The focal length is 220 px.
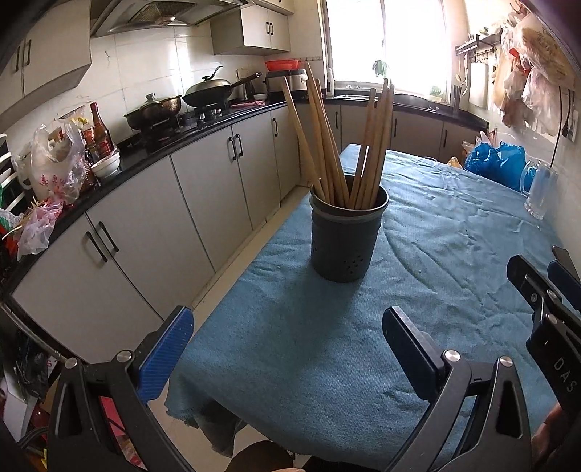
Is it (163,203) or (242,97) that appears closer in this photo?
(163,203)

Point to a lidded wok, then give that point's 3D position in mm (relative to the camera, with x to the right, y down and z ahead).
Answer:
[209,89], at (-437, -846, 961)

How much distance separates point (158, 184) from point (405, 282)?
2.727 feet

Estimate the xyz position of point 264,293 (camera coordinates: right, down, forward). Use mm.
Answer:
(-27, 58, 251)

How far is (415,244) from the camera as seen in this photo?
0.291 metres

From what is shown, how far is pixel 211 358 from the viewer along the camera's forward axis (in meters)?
0.192

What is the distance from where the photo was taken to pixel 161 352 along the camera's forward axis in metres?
0.072

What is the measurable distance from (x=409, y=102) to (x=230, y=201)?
1.415 m

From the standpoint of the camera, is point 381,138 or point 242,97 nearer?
point 381,138

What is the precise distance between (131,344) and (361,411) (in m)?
0.966

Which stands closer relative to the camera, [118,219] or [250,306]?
[250,306]

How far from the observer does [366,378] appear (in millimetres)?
166

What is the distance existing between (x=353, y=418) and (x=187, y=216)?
943 millimetres

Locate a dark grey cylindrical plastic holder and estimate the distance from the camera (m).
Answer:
(345,240), 0.213 m

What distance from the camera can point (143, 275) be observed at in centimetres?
74.1

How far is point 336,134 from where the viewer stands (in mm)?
1496

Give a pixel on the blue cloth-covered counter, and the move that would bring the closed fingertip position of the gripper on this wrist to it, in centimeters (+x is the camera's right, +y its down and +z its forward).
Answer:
[454, 232], offset (28.5, -5.2, 17.5)

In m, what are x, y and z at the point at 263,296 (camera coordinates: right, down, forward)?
(-0.029, 0.061, 0.248)

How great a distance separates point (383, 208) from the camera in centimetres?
19.6

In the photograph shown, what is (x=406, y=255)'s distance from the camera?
0.278m
